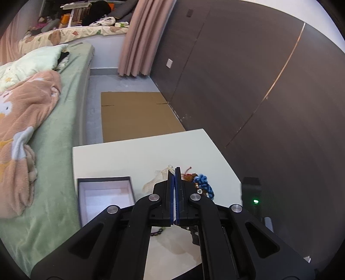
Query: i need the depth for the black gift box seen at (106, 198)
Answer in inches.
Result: approximately 9.1 in
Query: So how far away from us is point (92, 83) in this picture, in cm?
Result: approximately 123.6 cm
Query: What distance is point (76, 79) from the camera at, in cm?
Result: approximately 48.9 cm
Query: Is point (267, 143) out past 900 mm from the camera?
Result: no
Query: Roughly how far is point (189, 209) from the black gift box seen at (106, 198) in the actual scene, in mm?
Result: approximately 235 mm
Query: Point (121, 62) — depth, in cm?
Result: approximately 129.6 cm
